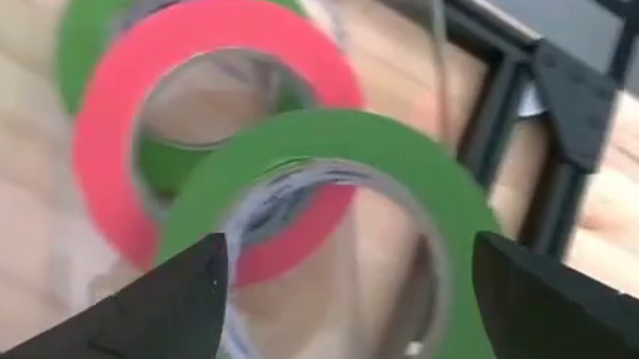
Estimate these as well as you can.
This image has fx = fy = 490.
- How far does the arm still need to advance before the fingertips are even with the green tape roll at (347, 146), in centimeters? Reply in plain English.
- Moving straight along its axis, the tool tip reaches the level of the green tape roll at (347, 146) after 6.1 cm.
